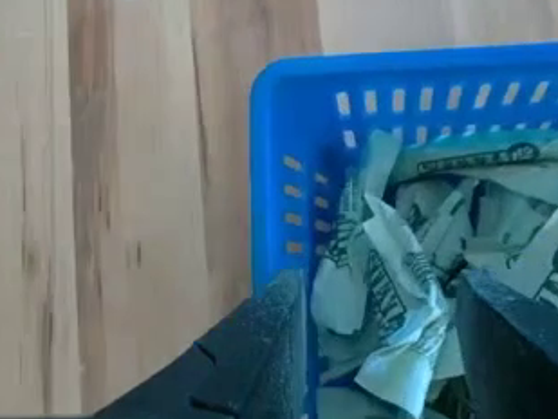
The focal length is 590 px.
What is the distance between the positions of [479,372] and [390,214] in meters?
0.062

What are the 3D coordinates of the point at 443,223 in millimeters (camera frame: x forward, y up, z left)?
(154, -4, -44)

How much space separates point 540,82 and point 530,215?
0.118ft

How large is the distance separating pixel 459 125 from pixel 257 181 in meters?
0.060

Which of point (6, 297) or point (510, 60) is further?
point (6, 297)

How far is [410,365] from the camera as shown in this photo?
13.2 centimetres

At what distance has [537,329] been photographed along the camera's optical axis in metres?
0.077

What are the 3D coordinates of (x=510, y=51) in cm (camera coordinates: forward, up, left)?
(13.2, 3.7, -5.4)

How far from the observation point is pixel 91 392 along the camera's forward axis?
0.196 meters

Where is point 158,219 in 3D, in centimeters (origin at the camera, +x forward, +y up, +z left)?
(20.1, -0.3, 4.0)

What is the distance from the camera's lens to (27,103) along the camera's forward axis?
215 mm

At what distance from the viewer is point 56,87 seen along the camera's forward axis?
21.4 centimetres

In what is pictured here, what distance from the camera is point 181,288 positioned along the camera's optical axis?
0.196m

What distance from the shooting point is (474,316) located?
0.092 metres

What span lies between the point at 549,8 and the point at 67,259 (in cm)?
18.2

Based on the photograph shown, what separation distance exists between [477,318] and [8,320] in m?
0.167

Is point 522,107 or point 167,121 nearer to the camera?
point 522,107

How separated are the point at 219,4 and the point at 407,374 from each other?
5.60 inches

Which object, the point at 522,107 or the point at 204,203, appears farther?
the point at 204,203

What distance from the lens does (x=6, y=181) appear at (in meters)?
0.212

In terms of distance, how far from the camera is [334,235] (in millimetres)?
159
